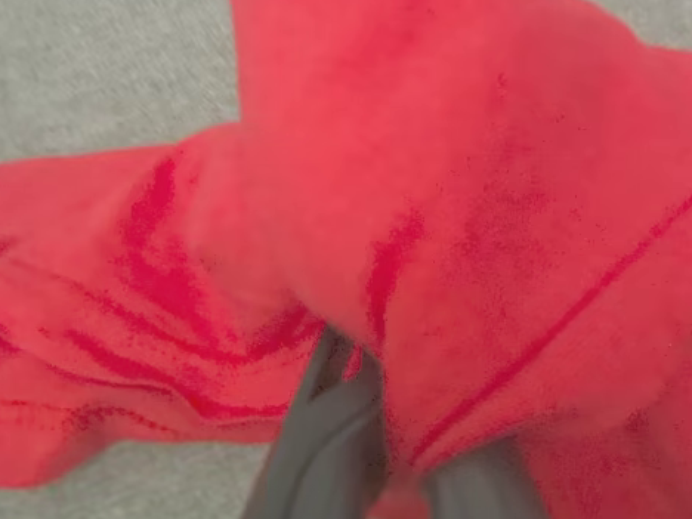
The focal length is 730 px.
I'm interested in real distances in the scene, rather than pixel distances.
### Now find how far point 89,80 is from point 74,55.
1.2 centimetres.

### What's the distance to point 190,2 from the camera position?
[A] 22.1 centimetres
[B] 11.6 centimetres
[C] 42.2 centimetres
A

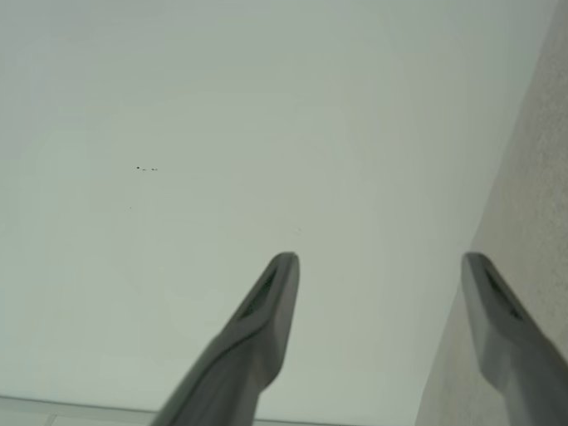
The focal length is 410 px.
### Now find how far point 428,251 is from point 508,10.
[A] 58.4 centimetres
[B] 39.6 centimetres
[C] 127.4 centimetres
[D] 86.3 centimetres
B

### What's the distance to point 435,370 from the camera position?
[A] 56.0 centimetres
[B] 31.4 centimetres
A

